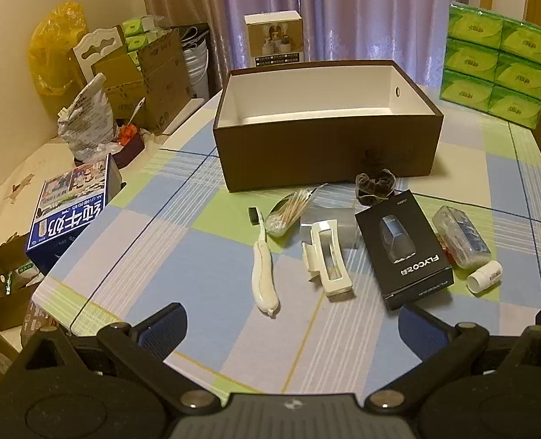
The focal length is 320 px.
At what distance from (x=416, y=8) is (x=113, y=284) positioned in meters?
1.620

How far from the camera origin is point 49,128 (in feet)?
4.804

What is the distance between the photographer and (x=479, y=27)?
51.6 centimetres

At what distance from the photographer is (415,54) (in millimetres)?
1360

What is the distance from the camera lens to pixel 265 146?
0.458m

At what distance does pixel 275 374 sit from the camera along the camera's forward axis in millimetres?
306

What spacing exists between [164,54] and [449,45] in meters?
1.188

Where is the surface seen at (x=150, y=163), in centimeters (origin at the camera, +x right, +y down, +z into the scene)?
(-24.1, -11.1, 61.3)

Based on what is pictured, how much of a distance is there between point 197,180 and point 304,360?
36.2 cm

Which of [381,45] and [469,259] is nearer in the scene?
[469,259]

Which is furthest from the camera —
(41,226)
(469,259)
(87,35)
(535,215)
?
(87,35)

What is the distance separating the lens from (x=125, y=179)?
1077 mm

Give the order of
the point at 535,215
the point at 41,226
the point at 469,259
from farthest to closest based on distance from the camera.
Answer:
1. the point at 41,226
2. the point at 535,215
3. the point at 469,259

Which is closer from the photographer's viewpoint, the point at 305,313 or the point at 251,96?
the point at 305,313

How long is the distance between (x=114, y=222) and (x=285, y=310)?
0.326m

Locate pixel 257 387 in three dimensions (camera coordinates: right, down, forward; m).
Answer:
(-0.016, 0.170, 0.298)

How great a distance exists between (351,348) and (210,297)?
178 mm

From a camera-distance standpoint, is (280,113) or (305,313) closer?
(305,313)

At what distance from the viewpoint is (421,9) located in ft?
3.862

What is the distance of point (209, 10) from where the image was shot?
1.523 metres

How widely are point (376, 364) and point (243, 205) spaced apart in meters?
0.303

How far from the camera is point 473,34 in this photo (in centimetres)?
53.7

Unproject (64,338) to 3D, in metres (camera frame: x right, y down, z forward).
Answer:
(-0.063, 0.035, 0.079)
